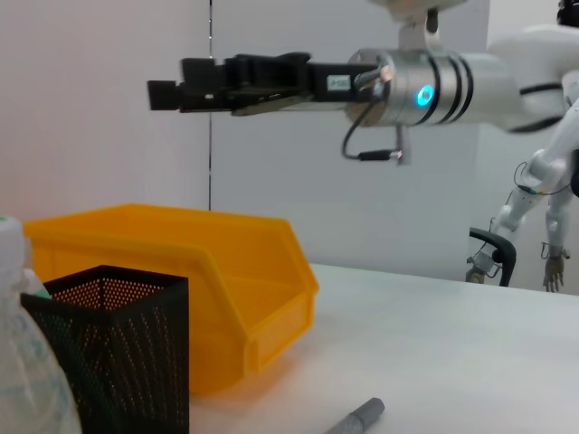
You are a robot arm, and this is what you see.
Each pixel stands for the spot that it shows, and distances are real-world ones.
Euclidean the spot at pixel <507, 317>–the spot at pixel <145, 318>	0.452 m.
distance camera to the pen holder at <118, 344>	0.291 m.
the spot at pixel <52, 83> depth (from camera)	0.568 m.
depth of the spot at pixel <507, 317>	0.617 m.
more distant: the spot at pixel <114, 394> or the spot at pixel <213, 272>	The spot at pixel <213, 272>.
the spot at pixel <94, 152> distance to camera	0.632 m.
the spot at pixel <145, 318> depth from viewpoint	0.310 m.
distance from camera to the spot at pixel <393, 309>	0.633 m.
